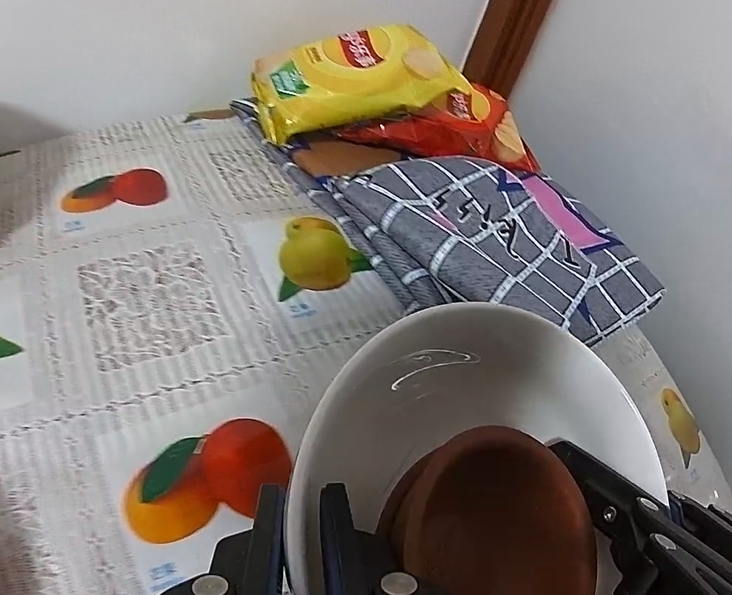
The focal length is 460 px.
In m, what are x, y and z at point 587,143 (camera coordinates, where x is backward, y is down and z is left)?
(-0.523, -0.210, -0.291)

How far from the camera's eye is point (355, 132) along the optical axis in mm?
406

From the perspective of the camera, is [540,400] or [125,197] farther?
[125,197]

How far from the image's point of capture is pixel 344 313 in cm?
28.7

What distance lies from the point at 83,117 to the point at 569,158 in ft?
1.863

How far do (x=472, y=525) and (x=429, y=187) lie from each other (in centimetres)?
26.7

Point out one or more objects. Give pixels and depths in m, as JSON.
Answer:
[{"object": "fruit-print tablecloth", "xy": [130, 304], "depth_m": 0.241}, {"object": "white bowl", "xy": [477, 371], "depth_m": 0.145}]

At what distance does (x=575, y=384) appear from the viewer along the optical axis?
14.1 centimetres

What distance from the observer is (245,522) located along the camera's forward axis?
18.4 centimetres

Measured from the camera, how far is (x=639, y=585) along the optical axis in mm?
84

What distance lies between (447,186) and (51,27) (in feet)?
1.190

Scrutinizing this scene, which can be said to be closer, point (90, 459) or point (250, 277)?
point (90, 459)

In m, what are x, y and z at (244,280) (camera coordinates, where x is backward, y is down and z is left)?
(-0.279, -0.012, 0.075)

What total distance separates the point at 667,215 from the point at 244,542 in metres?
0.559

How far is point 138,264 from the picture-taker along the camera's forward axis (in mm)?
261

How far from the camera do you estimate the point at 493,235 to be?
0.343 m

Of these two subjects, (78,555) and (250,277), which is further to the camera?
(250,277)

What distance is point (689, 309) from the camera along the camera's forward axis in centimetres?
45.2
